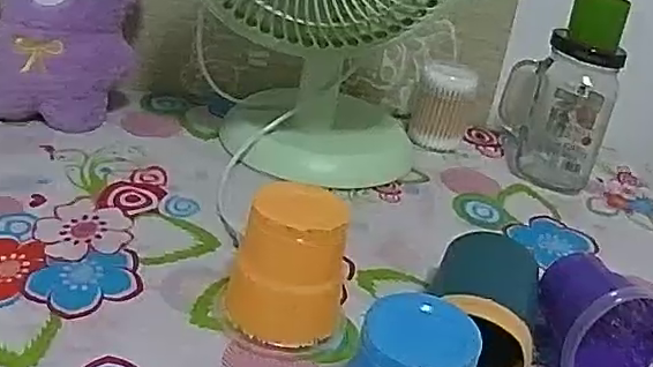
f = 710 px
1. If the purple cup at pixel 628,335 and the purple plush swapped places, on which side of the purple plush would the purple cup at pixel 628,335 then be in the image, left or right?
left
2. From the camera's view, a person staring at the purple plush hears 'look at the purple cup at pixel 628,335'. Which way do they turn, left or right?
right
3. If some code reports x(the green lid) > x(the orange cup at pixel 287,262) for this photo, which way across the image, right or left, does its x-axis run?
right
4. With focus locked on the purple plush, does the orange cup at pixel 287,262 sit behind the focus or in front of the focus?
in front of the focus
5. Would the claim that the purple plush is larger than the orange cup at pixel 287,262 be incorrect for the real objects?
no
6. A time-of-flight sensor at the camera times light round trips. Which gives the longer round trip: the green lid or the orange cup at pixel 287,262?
the green lid
